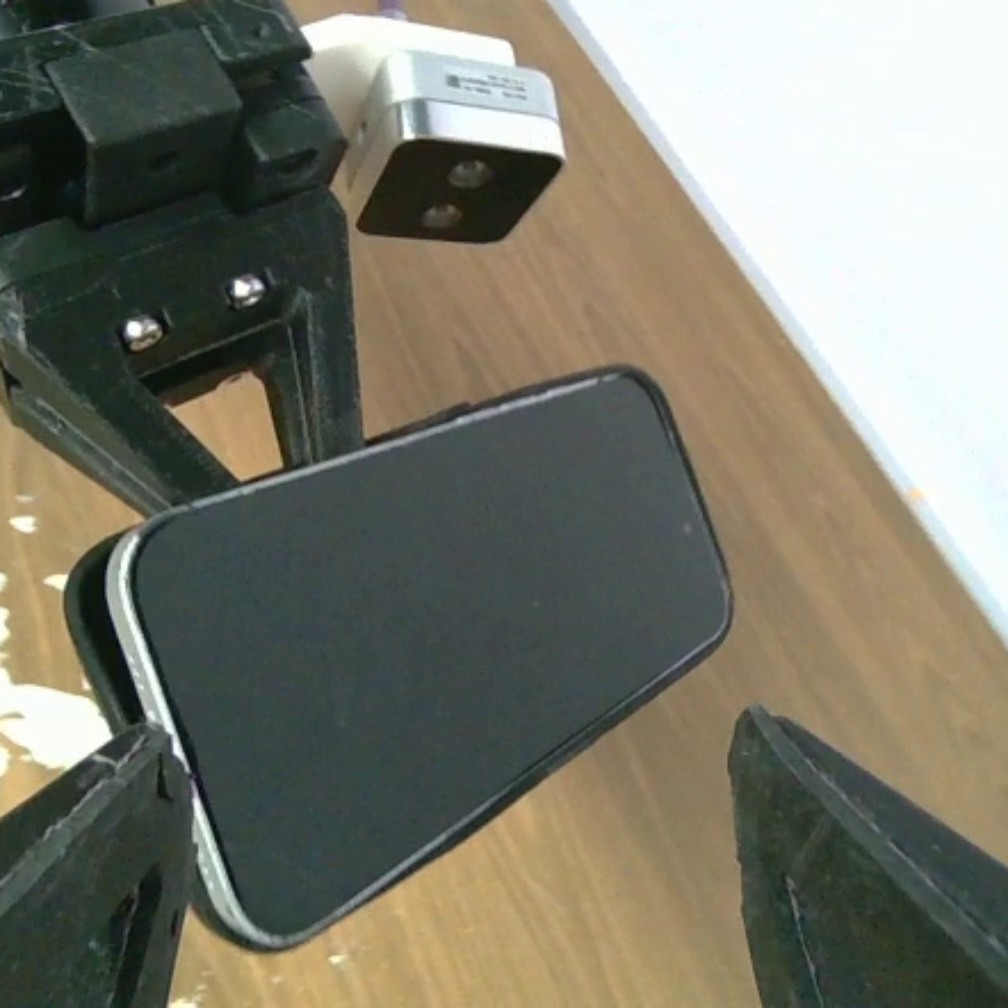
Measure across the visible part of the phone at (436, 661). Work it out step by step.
True span ~ 7.2 cm
Edge pixels: (357, 454), (495, 813)
Span in the image = sqrt((495 - 357)**2 + (813 - 454)**2) = 385 px
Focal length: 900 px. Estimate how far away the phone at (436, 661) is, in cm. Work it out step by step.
Distance = focal length * true span / span in the image = 900 * 7.2 / 385 = 16.8 cm
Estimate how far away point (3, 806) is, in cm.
31.7
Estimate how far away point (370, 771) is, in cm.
15.1
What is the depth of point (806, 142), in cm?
54.0
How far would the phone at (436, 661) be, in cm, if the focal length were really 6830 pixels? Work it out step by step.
Distance = focal length * true span / span in the image = 6830 * 7.2 / 385 = 127.7 cm
